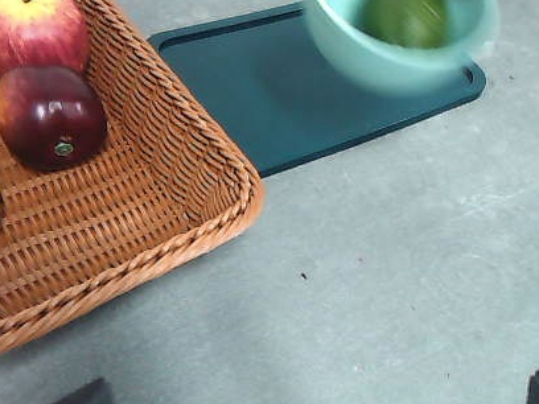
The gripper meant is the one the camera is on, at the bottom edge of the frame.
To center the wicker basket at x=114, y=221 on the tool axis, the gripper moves 135 mm to the left and 48 mm down.
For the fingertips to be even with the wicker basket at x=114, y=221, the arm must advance 263 mm.
